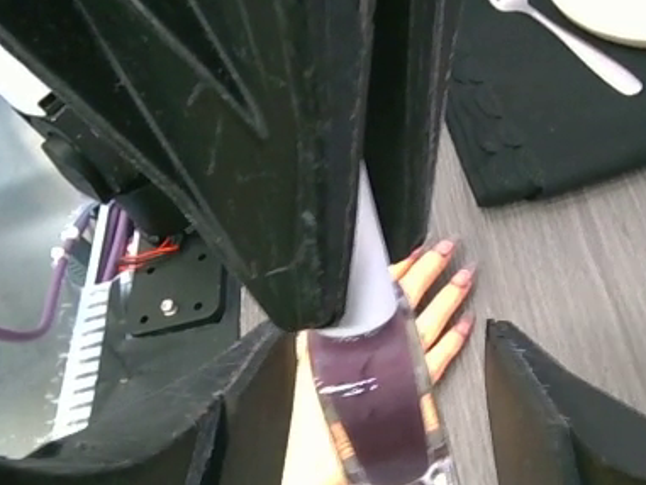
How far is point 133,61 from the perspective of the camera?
0.318 ft

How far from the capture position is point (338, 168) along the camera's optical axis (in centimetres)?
8.9

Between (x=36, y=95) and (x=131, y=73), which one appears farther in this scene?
(x=36, y=95)

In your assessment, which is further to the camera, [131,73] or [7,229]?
[7,229]

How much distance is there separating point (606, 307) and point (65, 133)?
312 millimetres

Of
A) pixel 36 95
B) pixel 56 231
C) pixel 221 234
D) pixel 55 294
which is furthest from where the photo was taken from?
pixel 56 231

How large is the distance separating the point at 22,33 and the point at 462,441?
11.87 inches

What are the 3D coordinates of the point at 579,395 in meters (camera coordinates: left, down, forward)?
(-0.038, 0.023, 0.095)

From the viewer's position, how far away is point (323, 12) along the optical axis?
0.074 metres

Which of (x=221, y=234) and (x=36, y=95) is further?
(x=36, y=95)

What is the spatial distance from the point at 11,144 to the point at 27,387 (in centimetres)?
28.0

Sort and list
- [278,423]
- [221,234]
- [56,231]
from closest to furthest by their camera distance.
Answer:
[221,234] < [278,423] < [56,231]

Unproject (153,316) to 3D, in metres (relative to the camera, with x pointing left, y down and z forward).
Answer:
(0.113, 0.050, 0.461)

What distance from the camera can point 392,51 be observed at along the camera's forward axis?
0.312ft

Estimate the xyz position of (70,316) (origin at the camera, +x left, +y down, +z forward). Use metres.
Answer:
(0.180, 0.053, 0.499)

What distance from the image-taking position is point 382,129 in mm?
103

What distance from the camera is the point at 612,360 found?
33.4 centimetres

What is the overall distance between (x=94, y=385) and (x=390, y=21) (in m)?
0.413

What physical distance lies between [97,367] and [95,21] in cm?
39.8

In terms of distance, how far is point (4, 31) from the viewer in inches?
3.67

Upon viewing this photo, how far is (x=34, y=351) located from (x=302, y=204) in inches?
17.89

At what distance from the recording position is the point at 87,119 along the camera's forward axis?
0.330 ft

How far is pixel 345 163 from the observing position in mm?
89
